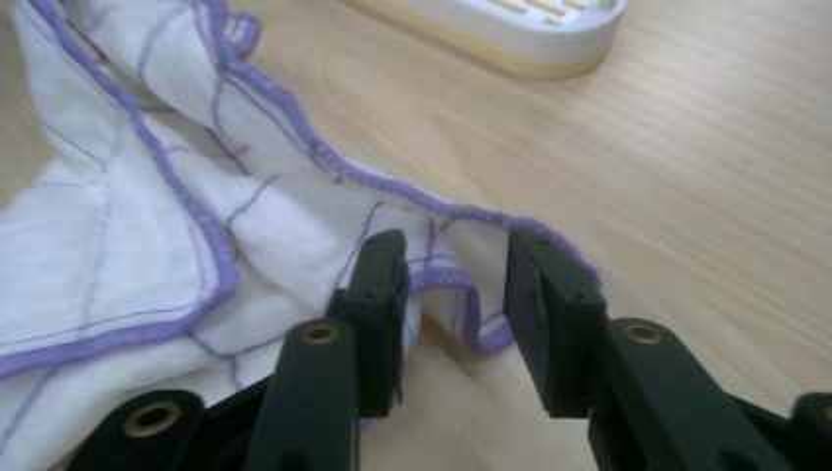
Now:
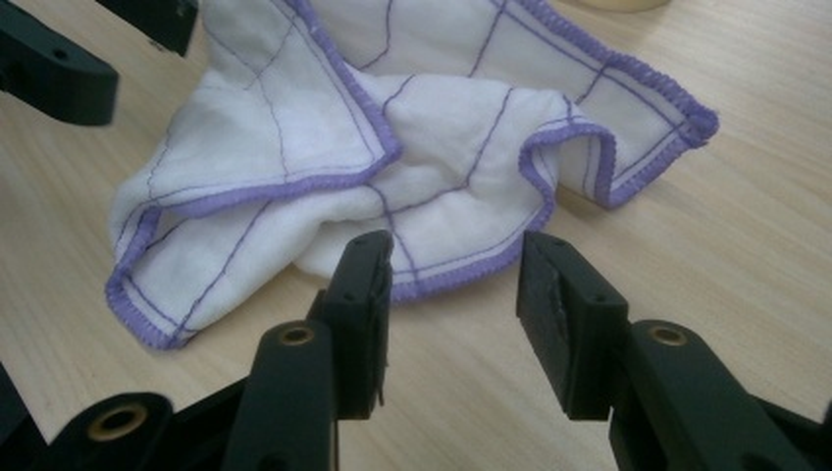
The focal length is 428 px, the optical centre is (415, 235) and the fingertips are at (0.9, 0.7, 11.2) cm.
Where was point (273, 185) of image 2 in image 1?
[60, 345]
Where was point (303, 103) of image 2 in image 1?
[141, 211]
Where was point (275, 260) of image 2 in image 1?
[53, 446]
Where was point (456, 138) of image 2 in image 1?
[308, 267]
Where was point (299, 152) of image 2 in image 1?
[115, 287]
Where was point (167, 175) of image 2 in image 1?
out of view
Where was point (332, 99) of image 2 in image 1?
[171, 207]
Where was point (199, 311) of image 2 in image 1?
out of view
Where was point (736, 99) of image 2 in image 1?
[659, 196]
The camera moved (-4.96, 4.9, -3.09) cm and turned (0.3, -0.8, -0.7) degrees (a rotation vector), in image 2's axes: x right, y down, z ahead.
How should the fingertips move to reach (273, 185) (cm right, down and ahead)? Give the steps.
In image 1: (60, 345)
Lens distortion: small
Corrected for the turn = (60, 345) rotated by (-0.3, 0.8, 0.7) degrees = (68, 342)
Shift in x = 68 − 273 = -205 px
Pixels from centre = 68 − 415 = -347 px
Depth = (focal length × move right − pixels from centre × move ahead) ÷ shift = (428 × (-4.96) − (-347) × (-3.09)) ÷ (-205) = (-2122.88 − 1072.23) ÷ (-205) = -3195.11 ÷ (-205) = 15.6 cm
Right of the camera = (x − centre x) × depth ÷ focal length = (273 − 415) × 15.6 ÷ 428 = -5.2 cm
Down from the camera = (y − centre y) × depth ÷ focal length = (185 − 235) × 15.6 ÷ 428 = -1.8 cm
Offset = (right, down, depth) − fingertips = (-5.2, -1.8, 15.6) − (0.9, 0.7, 11.2) = (-6.1, -2.5, 4.4) cm
Between the fingers? no
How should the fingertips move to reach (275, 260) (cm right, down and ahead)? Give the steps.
In image 1: (53, 446)
Lens distortion: small
Corrected for the turn = (53, 446) rotated by (-0.3, 0.8, 0.7) degrees = (60, 442)
Shift in x = 60 − 275 = -215 px
Pixels from centre = 60 − 415 = -355 px
Depth = (focal length × move right − pixels from centre × move ahead) ÷ shift = (428 × (-4.96) − (-355) × (-3.09)) ÷ (-215) = (-2122.88 − 1096.95) ÷ (-215) = -3219.83 ÷ (-215) = 15.0 cm
Right of the camera = (x − centre x) × depth ÷ focal length = (275 − 415) × 15.0 ÷ 428 = -4.9 cm
Down from the camera = (y − centre y) × depth ÷ focal length = (260 − 235) × 15.0 ÷ 428 = 0.9 cm
Offset = (right, down, depth) − fingertips = (-4.9, 0.9, 15.0) − (0.9, 0.7, 11.2) = (-5.8, 0.2, 3.8) cm
Between the fingers? no
